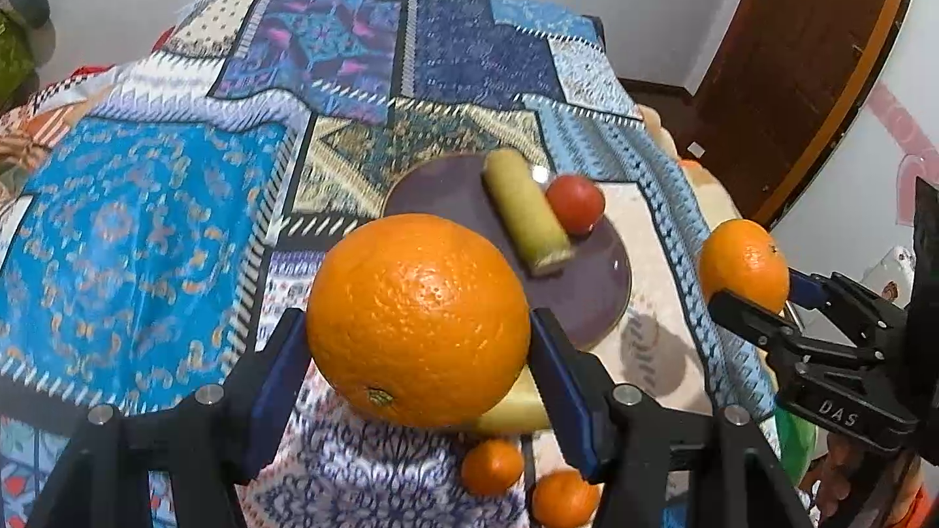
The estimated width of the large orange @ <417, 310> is 6 centimetres.
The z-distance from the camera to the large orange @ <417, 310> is 9 centimetres.
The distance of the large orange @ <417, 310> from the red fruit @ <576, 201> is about 24 centimetres.
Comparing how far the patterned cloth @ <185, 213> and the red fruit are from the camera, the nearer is the patterned cloth.
